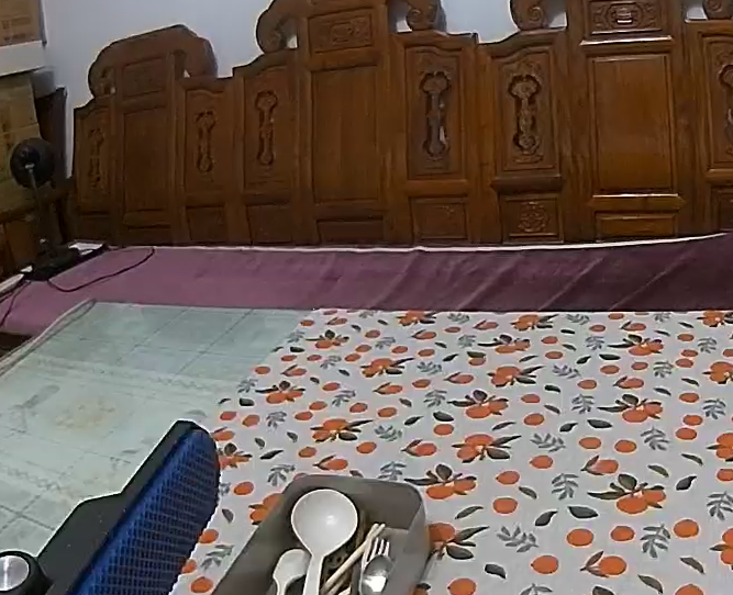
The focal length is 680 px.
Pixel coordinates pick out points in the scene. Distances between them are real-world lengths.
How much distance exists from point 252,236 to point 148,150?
1.555 ft

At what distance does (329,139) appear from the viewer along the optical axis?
171.2 centimetres

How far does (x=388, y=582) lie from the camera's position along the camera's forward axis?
44.6 cm

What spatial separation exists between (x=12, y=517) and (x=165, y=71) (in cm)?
156.9

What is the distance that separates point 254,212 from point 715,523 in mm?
1542

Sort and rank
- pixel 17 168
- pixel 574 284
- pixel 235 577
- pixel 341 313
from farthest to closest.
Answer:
pixel 17 168 > pixel 574 284 > pixel 341 313 > pixel 235 577

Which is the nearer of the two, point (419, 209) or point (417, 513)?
point (417, 513)

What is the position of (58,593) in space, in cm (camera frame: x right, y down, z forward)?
(-4.3, 4.0, 8.0)

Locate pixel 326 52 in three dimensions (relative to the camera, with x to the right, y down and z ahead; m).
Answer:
(-0.116, -0.627, 1.671)

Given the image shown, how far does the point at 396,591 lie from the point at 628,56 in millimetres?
1300

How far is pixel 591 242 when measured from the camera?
1459 mm

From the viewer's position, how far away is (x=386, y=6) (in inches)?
61.99

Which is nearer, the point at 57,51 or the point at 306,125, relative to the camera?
the point at 306,125

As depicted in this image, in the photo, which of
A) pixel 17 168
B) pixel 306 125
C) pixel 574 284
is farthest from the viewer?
pixel 17 168

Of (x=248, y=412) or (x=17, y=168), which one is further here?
(x=17, y=168)

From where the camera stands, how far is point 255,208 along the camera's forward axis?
1839 mm

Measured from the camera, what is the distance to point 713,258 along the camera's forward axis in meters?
1.213

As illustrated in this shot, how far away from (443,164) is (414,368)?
86.3 cm

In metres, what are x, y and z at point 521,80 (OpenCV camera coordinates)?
(0.349, -0.501, 1.478)

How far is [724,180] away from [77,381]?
131.5cm

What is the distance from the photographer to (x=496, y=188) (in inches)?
60.52

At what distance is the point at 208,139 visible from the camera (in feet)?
6.180

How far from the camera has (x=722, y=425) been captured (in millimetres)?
594
